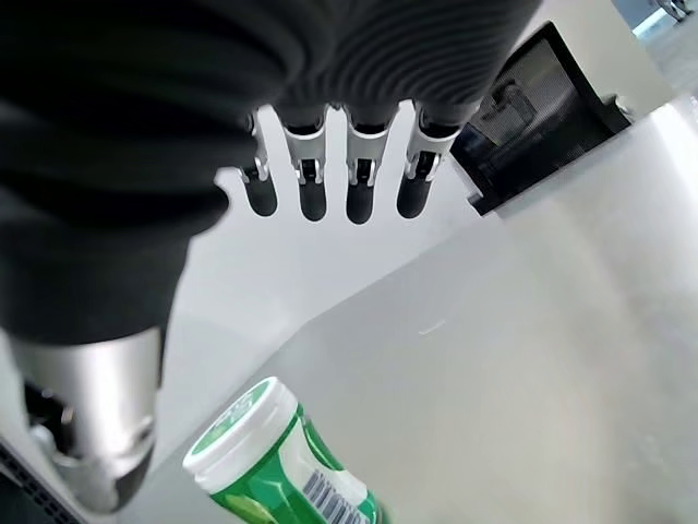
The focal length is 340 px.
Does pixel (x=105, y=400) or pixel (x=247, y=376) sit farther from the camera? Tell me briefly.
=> Pixel (x=247, y=376).
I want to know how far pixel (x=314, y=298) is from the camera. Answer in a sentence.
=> I'd estimate 74.2 centimetres.
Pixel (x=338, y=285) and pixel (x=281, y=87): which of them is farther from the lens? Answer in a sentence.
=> Pixel (x=338, y=285) is farther.
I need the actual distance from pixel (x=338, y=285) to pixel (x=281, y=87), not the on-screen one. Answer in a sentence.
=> The distance is about 69.0 centimetres.
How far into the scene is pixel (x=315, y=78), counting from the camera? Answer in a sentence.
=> The depth is 7.4 centimetres.
